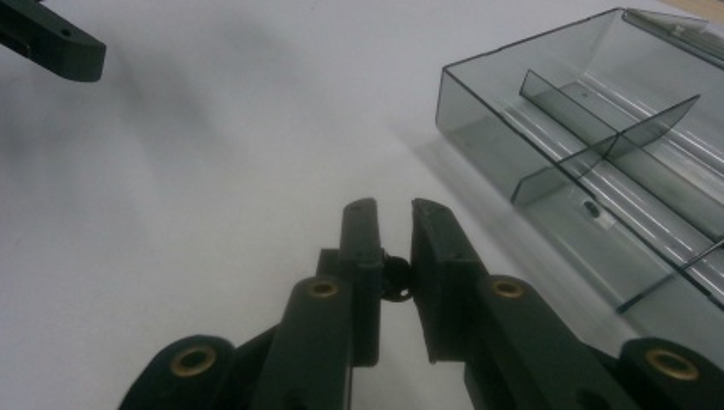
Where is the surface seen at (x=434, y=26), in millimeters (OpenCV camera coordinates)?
(57, -139, 288)

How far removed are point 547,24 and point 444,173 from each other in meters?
0.184

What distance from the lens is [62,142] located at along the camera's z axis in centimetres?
21.5

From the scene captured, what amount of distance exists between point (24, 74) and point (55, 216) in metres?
0.145

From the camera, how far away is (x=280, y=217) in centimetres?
18.2

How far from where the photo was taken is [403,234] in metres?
0.174

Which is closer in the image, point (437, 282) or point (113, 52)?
point (437, 282)

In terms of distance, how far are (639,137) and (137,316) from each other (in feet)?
0.819

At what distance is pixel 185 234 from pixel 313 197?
2.49 inches

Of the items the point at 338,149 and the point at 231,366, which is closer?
the point at 231,366

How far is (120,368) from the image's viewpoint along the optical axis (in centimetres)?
14.0

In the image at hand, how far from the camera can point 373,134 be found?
0.708 feet

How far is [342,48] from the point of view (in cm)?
27.1

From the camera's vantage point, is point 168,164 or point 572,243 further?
point 168,164

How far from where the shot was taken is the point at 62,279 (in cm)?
16.3

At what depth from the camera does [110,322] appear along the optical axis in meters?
0.151

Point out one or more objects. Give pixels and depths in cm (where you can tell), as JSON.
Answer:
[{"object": "box", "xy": [598, 146], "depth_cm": 17.4}, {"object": "small dark ring", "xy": [393, 279]}]

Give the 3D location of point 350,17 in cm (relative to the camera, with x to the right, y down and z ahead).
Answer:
(-0.8, -15.1, 29.9)
